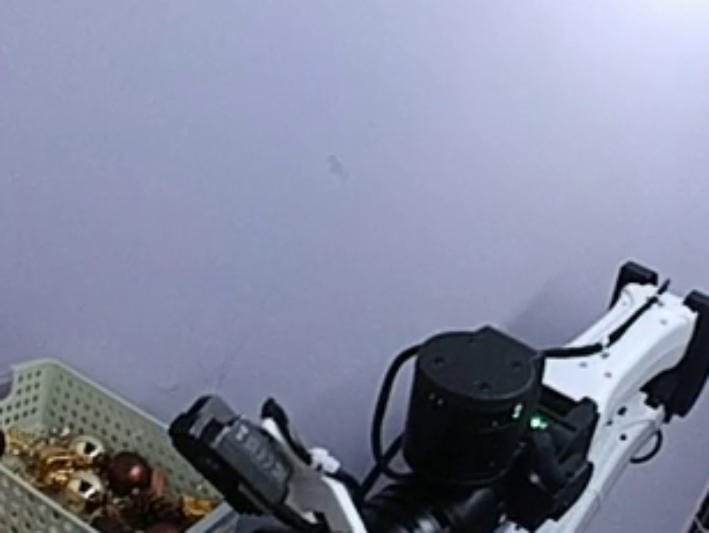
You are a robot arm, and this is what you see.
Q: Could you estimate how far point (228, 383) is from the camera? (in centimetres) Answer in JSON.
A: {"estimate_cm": 84.6}
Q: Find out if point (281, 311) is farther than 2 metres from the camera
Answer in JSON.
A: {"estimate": false}
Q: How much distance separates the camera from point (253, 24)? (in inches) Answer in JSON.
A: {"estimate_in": 30.0}
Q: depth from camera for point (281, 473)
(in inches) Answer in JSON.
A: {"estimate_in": 13.1}
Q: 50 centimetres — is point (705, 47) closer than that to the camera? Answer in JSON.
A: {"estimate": false}
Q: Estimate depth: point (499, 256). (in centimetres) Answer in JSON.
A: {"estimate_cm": 77.7}
